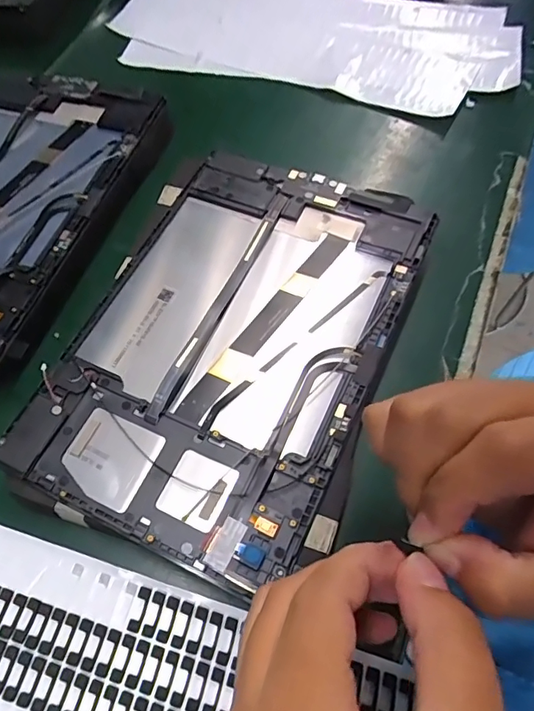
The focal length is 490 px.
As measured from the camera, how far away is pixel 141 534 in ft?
0.672

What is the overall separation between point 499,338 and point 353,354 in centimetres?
109.7

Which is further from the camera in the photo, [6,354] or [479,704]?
[6,354]

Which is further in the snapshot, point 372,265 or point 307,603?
point 372,265

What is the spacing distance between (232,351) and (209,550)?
0.332ft

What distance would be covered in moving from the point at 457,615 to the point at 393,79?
0.404m

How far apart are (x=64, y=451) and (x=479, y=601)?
0.180 metres

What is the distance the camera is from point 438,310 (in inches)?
12.13

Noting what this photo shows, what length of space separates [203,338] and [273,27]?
0.332 meters

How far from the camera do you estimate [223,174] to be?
32.3cm

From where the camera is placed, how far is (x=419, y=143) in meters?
0.386

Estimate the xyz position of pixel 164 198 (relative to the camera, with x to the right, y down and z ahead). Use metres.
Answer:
(-0.068, -0.098, 0.319)

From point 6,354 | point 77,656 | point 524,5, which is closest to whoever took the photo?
point 77,656

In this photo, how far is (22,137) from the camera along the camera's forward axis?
341 mm

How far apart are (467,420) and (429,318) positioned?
17.1cm

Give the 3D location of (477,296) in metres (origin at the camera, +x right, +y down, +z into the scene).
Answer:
(0.121, -0.032, 0.315)

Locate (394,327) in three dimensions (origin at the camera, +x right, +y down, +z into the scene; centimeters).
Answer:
(6.4, -1.2, 27.0)

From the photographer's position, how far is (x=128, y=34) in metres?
0.457

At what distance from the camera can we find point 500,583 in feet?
0.436

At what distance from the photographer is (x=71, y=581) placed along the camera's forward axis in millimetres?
213

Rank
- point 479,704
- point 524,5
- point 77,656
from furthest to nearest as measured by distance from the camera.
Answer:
point 524,5
point 77,656
point 479,704

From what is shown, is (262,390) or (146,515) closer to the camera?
(146,515)

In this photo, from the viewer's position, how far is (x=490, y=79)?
0.417 metres
